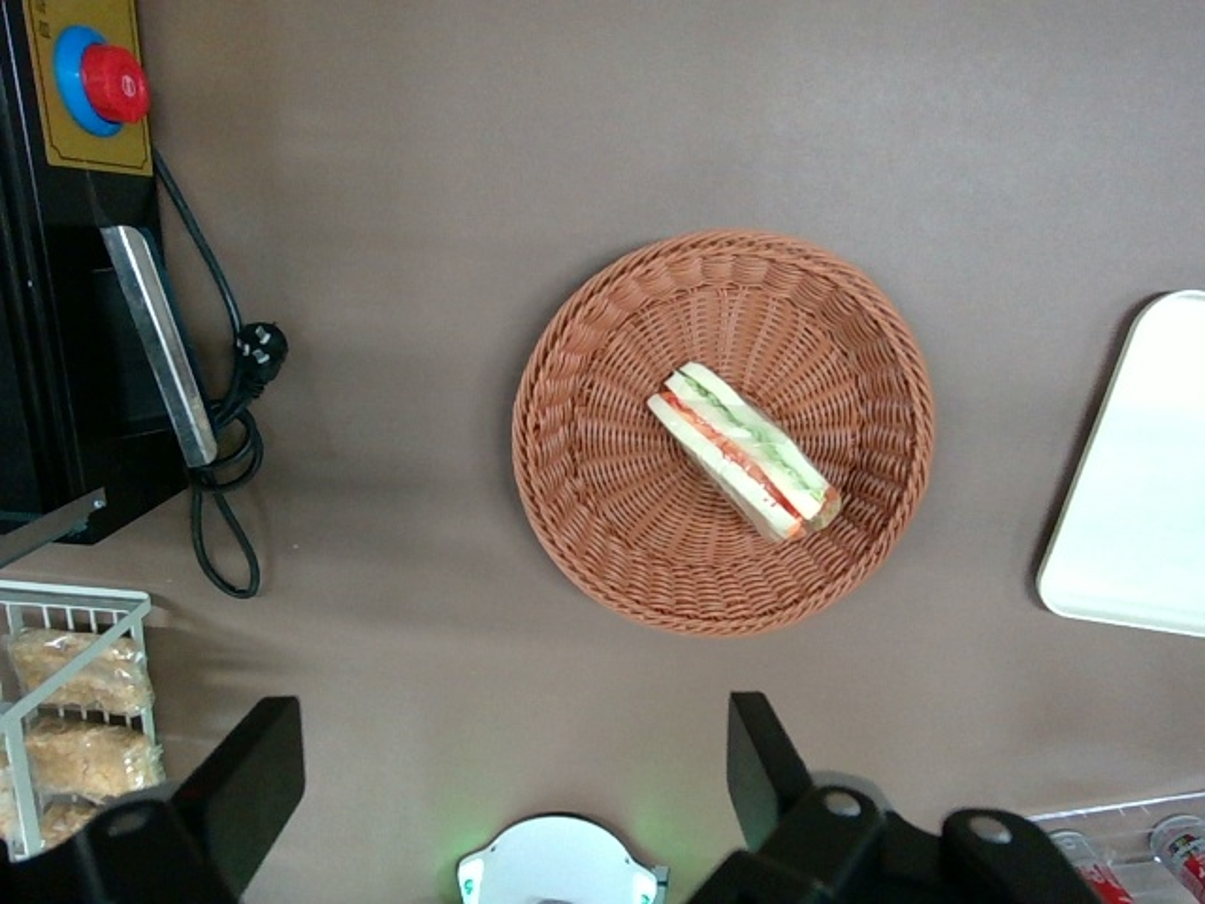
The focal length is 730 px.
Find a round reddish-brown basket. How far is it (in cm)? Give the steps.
Position in the image: (584, 545)
Edges: (513, 434), (932, 434)
Span in the image = 932 - 513 = 419 px
Actual span ~ 29.2 cm
Depth = focal length * actual span / span in the image = 730 * 29.2 / 419 = 50.9 cm
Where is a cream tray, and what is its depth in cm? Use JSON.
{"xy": [1138, 507], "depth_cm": 57.6}
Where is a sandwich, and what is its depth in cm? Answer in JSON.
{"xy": [744, 454], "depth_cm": 47.4}
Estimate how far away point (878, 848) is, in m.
0.098
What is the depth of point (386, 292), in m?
0.531
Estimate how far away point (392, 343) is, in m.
0.543
